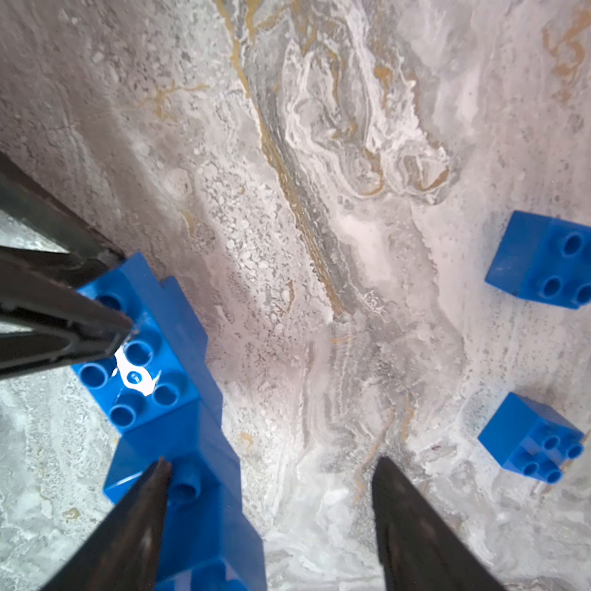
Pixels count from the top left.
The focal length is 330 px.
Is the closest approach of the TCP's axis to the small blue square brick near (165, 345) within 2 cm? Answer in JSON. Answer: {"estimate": false}
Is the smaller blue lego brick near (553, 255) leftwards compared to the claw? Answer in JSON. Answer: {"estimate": false}
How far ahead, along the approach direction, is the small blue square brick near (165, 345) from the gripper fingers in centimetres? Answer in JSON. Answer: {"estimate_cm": 2.4}
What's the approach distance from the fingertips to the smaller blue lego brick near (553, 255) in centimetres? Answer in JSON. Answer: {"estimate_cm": 6.0}
